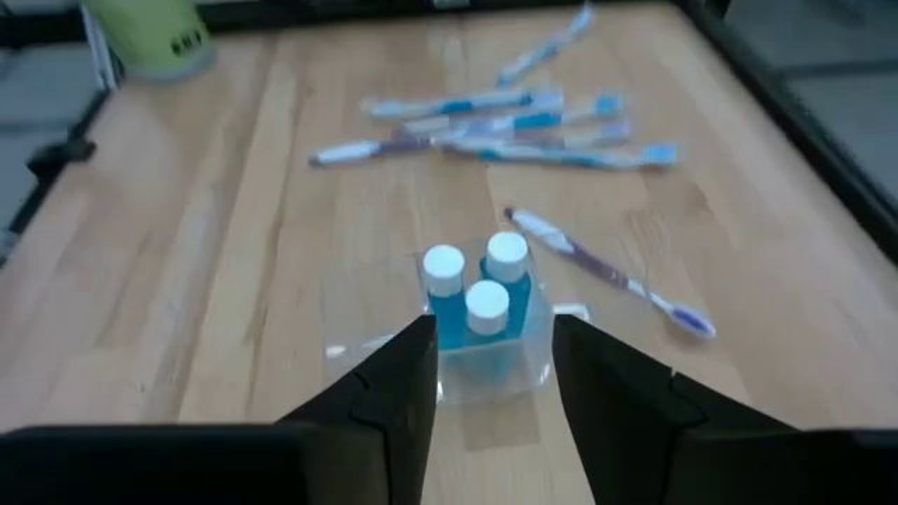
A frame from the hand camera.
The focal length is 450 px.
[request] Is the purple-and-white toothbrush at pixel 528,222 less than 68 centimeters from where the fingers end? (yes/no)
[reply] Yes.
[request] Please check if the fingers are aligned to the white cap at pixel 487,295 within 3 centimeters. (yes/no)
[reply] No.
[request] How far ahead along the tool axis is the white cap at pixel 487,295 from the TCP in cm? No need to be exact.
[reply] 12
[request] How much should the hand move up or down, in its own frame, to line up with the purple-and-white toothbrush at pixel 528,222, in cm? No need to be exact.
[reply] 5 down
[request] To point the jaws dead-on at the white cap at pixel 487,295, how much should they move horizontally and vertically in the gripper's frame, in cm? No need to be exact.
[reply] 1 right, 5 down
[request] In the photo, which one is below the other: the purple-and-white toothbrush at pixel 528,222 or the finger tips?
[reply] The finger tips.
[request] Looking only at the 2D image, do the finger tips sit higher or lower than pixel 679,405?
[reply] Higher.
